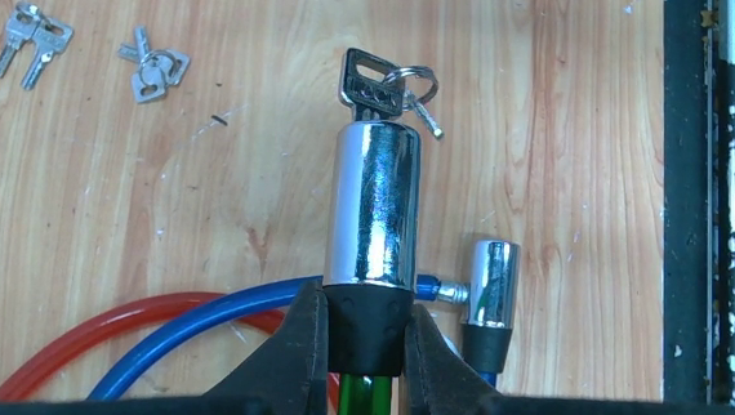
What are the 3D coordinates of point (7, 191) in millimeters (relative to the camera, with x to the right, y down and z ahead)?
(-190, -8, 295)

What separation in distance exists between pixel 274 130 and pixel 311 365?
0.704ft

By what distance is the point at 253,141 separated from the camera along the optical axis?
294mm

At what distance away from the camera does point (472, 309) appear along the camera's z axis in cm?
25.1

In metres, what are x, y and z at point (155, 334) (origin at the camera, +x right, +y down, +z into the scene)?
(-0.097, 0.058, 0.252)

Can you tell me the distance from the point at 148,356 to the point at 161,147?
0.109 metres

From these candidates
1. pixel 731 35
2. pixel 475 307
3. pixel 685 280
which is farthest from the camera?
pixel 731 35

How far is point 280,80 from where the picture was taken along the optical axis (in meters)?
0.301

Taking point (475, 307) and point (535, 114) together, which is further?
point (535, 114)

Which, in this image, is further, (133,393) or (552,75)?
(552,75)

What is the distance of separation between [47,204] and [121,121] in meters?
0.058

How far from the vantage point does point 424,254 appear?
277mm

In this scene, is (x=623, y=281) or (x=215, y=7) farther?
(x=215, y=7)

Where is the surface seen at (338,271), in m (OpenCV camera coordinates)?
(-0.006, 0.014, 0.121)

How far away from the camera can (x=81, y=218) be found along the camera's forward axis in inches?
11.40

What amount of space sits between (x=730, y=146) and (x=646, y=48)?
0.219 ft

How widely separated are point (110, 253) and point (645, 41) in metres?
0.300

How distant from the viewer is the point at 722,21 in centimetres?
30.2

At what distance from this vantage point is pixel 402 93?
14.5 centimetres

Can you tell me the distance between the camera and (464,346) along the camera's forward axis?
0.253 metres

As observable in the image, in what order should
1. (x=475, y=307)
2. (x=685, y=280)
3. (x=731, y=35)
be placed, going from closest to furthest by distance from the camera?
(x=475, y=307)
(x=685, y=280)
(x=731, y=35)

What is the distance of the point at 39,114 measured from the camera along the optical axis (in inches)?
11.93

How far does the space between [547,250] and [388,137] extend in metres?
0.174
